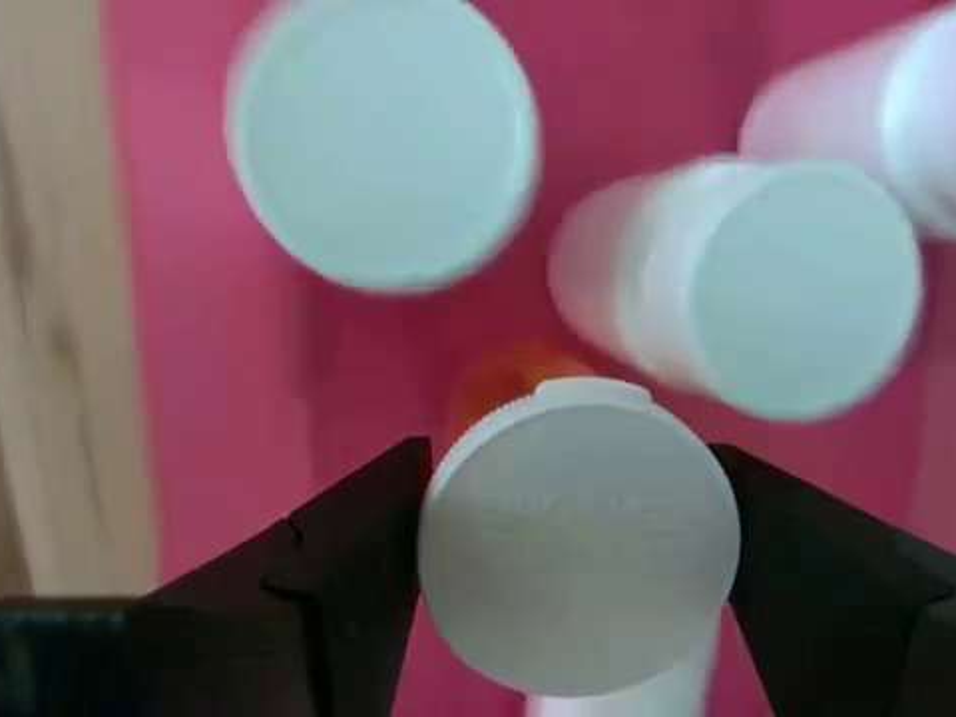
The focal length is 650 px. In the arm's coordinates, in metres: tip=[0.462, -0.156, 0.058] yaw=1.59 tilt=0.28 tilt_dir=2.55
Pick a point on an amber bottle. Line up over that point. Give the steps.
Amber bottle: at (578, 536)
Going straight down, the gripper lands at: (577, 476)
Offset right in the picture ≈ -0.006 m
Offset up in the picture ≈ 0.000 m
Picture right, in the arm's axes = (cos(yaw), sin(yaw)) = (cos(1.59), sin(1.59)) = (-0.019, 1.000)
Picture up, in the arm's axes = (-sin(yaw), cos(yaw)) = (-1.000, -0.019)
Move = offset right × picture right + offset up × picture up = -0.006 × (-0.019, 1.000) + 0.000 × (-1.000, -0.019) = (0.000, -0.006) m
Goal = tip + move = (0.462, -0.156) + (0.000, -0.006) = (0.462, -0.162) m
Length of the move = √(0.000² + (-0.006)²) = 0.006 m
Already lined up (within 0.02 m)? 0.006 < 0.02, so yes
